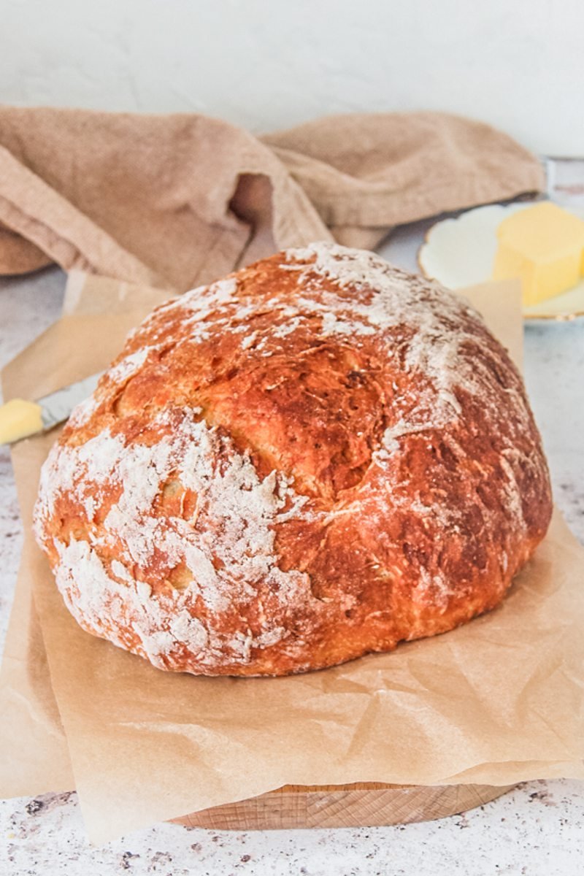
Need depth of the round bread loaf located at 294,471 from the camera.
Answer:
around 62.9 centimeters
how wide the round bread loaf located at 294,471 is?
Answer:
around 22.0 centimeters
